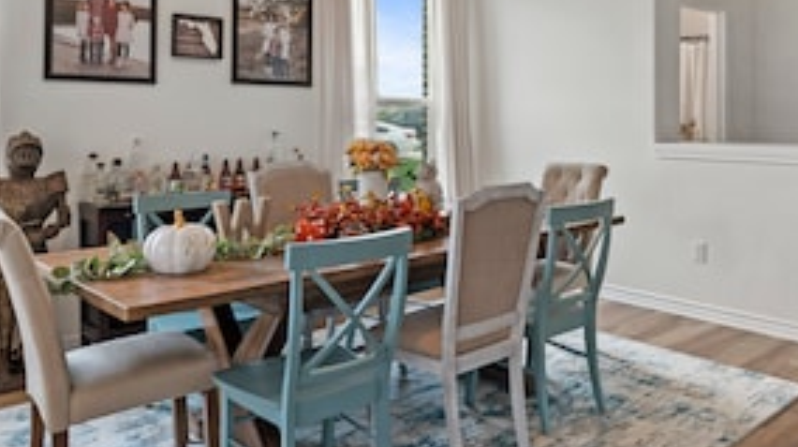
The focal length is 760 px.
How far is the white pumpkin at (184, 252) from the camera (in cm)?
250.2
